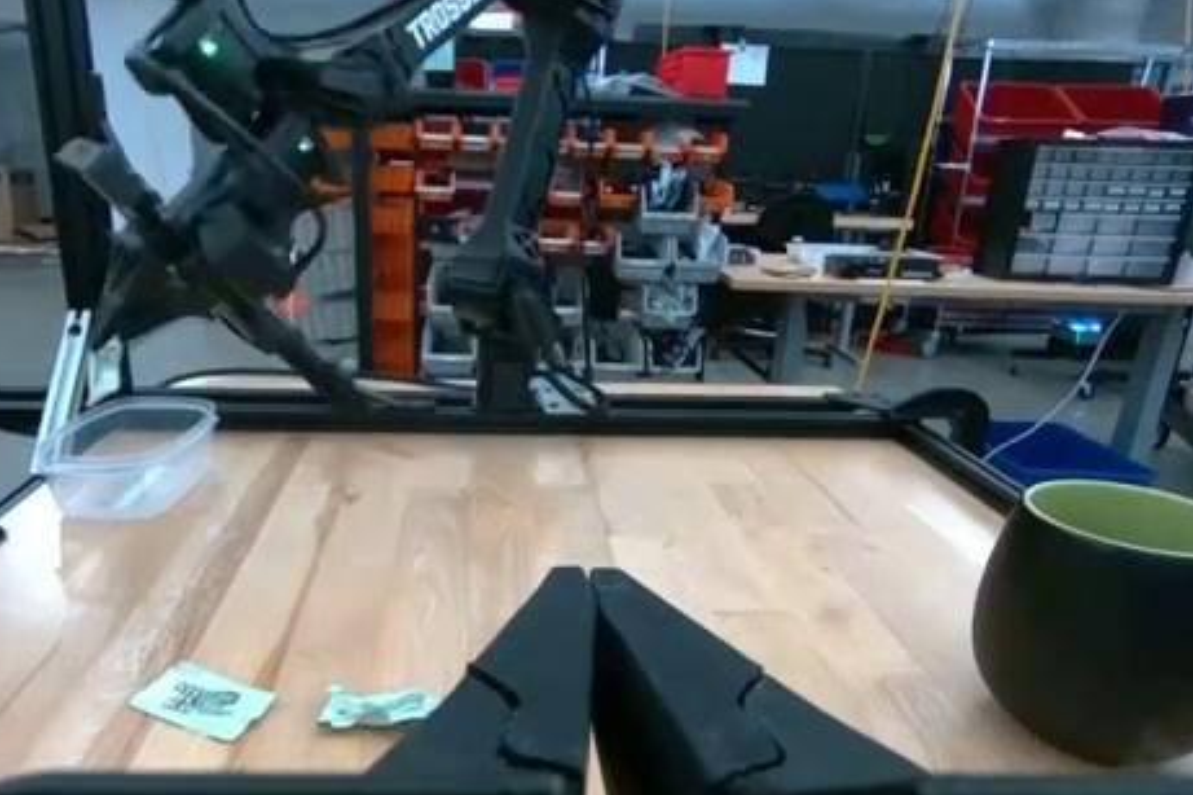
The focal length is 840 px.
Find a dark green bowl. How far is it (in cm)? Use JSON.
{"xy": [1121, 607], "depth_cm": 33.1}
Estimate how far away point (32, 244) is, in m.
5.004
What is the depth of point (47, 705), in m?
0.379
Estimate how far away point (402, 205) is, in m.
2.418
